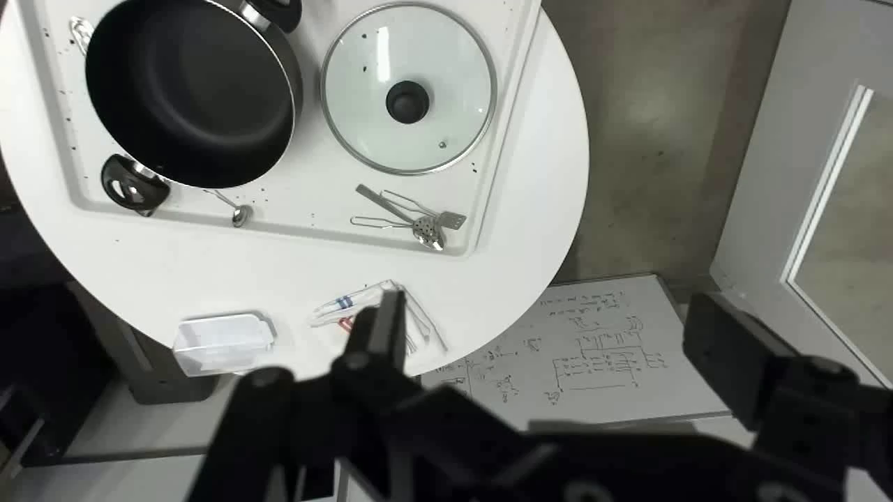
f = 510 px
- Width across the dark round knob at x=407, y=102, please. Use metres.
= 0.057
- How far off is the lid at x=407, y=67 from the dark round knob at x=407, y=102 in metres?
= 0.061
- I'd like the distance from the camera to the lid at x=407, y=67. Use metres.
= 0.708
